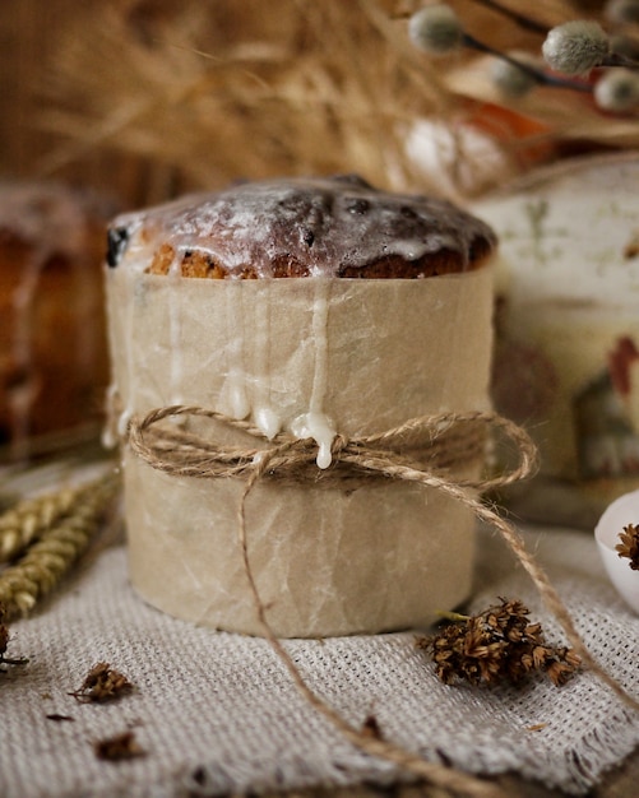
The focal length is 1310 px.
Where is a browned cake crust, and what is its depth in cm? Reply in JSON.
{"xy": [302, 232], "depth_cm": 35.8}
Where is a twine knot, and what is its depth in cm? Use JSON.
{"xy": [350, 455], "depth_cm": 36.1}
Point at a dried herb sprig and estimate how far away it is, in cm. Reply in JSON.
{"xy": [496, 648], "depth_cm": 34.8}
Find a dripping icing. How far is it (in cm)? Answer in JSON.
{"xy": [319, 380], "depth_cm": 36.2}
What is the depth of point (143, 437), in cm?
37.8
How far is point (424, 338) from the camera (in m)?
0.370
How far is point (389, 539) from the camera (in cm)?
37.8
